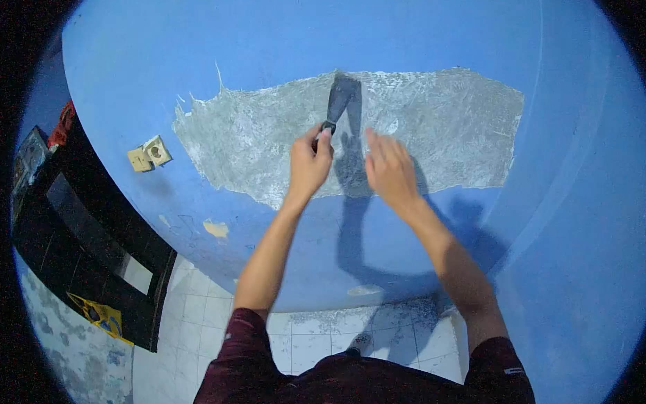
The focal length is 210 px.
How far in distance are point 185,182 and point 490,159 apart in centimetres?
93.1

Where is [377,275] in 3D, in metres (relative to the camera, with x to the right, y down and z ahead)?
(0.269, 0.372, 1.009)

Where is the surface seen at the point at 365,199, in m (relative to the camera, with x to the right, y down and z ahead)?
(0.123, -0.008, 0.613)

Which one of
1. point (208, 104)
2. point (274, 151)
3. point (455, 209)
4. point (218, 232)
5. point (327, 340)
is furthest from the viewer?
point (327, 340)

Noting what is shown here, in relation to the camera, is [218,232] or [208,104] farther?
[218,232]

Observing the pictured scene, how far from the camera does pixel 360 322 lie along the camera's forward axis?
1.356 m

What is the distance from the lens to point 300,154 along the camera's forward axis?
33.1 cm

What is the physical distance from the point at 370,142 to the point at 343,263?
0.652 m

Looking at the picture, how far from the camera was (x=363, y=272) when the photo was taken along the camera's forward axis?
37.95 inches

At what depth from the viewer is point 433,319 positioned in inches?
48.86

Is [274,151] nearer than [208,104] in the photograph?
No

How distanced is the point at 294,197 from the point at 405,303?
1463 mm

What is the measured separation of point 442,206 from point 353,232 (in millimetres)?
319

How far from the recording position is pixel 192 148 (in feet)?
1.552

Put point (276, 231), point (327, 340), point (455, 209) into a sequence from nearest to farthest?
point (276, 231)
point (455, 209)
point (327, 340)

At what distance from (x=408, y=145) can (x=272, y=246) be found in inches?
15.04

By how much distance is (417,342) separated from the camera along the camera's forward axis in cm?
114.0

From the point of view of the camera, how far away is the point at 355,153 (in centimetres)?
49.9

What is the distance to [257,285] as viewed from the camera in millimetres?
336

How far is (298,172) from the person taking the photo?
33.5 centimetres

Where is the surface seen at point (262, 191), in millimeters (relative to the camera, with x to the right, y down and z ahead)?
(-172, -31, 588)

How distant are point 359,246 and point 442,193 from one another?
36.7 cm

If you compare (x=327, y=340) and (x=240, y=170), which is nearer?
(x=240, y=170)
